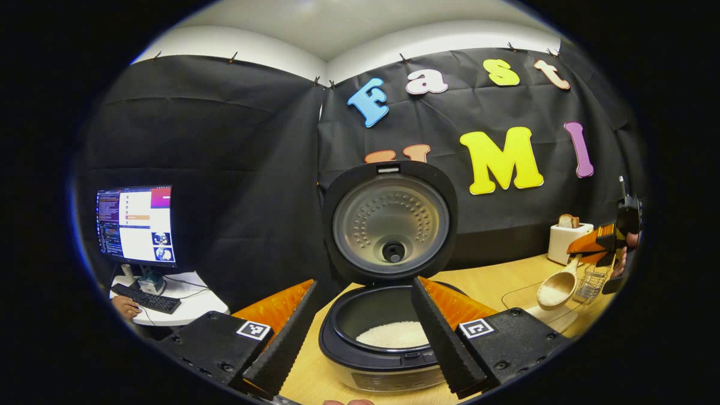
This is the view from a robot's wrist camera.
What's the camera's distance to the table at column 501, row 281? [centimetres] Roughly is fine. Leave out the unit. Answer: 45
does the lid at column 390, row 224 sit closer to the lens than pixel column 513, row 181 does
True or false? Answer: true
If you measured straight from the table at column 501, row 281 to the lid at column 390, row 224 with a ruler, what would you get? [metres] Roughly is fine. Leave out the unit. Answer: 0.50
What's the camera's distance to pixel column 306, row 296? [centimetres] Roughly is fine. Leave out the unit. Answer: 12
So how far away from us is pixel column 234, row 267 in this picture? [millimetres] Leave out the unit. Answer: 656
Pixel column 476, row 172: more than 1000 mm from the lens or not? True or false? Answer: false
